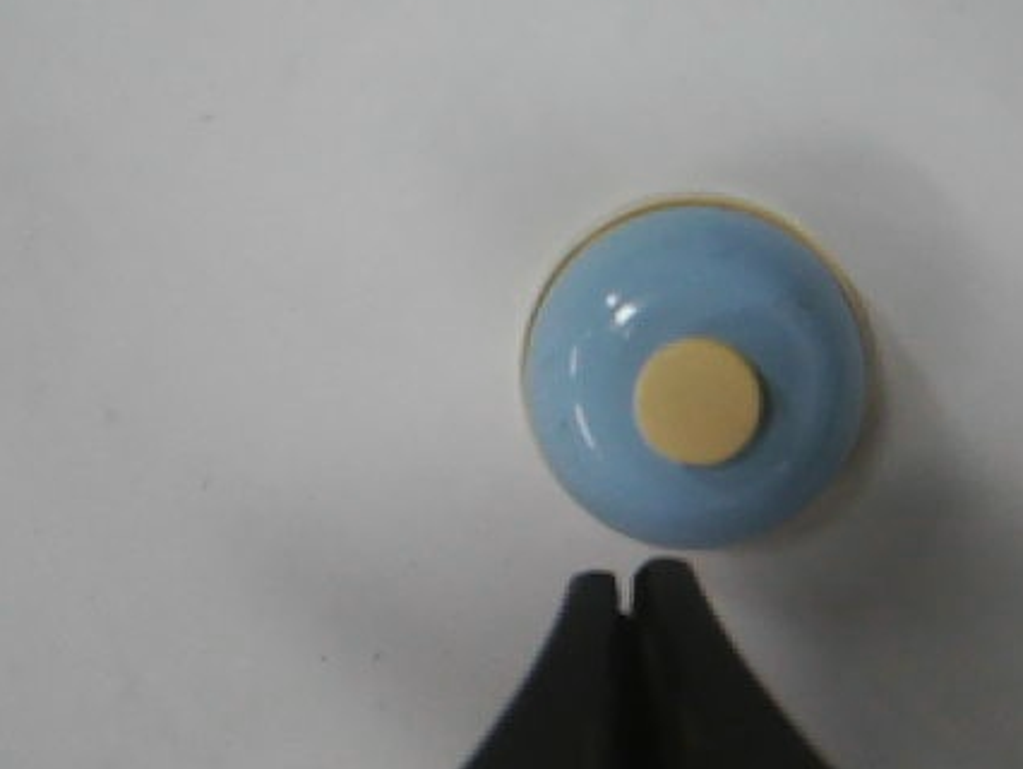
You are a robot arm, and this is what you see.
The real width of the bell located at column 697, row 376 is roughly 6 centimeters.
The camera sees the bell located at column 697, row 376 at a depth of 18 centimeters.
